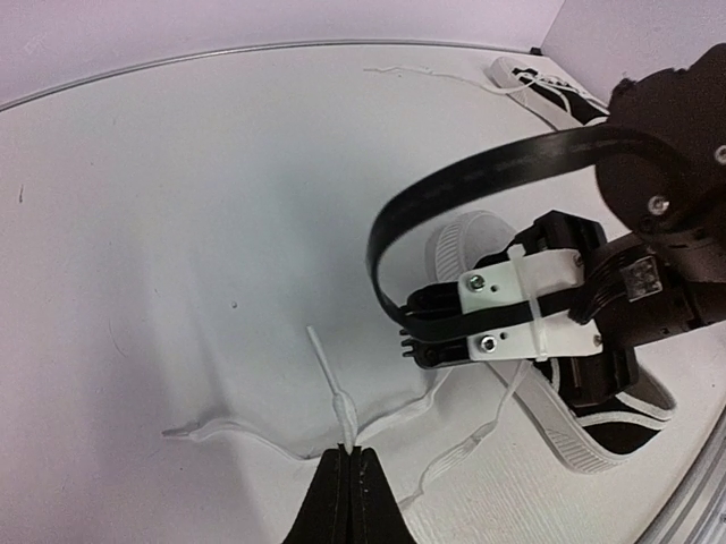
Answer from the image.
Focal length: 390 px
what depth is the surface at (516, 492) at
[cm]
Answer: That's 23.1 cm.
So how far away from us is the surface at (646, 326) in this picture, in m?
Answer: About 0.145 m.
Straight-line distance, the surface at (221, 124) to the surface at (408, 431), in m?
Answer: My estimate is 0.343 m.
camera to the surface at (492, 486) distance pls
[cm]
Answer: It's 23.2 cm away.
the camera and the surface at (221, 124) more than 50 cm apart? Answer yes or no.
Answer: no
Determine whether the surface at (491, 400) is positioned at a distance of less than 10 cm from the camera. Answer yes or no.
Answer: no
